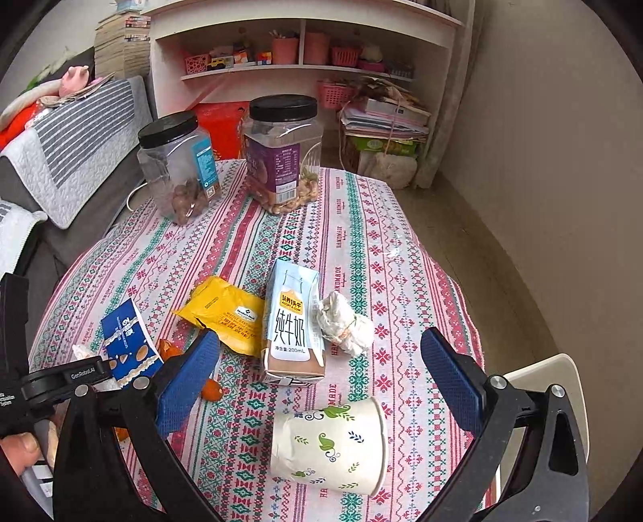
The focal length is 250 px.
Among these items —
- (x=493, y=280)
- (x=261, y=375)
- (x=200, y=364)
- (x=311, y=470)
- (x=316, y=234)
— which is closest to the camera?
(x=200, y=364)

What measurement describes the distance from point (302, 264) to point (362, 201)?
0.163m

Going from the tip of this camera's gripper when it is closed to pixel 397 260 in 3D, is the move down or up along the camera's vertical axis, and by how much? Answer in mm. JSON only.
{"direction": "up", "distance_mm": 38}

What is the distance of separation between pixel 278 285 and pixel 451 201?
88.0 centimetres

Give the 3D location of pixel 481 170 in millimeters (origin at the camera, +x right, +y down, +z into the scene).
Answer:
(554, -320, 684)

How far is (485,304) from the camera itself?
590mm

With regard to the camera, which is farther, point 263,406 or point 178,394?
point 263,406

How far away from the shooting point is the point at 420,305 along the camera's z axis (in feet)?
0.894

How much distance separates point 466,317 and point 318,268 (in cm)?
20.0

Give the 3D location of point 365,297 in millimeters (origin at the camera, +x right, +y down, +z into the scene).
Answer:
(49, 39, 270)

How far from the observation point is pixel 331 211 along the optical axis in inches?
14.59

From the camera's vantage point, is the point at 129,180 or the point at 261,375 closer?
the point at 261,375

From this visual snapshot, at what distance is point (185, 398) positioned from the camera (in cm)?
7.0

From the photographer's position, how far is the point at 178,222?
13.17 inches

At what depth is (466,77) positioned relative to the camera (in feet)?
1.989

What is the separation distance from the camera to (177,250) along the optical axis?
300mm

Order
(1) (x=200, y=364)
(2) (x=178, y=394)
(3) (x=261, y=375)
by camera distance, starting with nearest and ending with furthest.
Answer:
(2) (x=178, y=394)
(1) (x=200, y=364)
(3) (x=261, y=375)

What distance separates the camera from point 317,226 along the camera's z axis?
343 mm

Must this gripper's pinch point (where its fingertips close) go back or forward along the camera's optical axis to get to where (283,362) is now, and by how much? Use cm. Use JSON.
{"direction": "forward", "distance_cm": 5.0}

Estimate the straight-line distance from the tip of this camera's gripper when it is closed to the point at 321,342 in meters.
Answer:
0.091

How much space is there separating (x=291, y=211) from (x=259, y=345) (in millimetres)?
223

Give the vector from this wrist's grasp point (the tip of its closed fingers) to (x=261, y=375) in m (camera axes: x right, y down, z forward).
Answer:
(-0.048, 0.052, 0.047)

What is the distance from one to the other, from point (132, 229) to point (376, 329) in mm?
421

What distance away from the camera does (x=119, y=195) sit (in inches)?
26.25

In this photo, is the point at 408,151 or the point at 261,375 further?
the point at 408,151

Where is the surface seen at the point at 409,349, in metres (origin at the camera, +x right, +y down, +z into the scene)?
(0.091, 0.090, 0.235)

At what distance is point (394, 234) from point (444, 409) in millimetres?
238
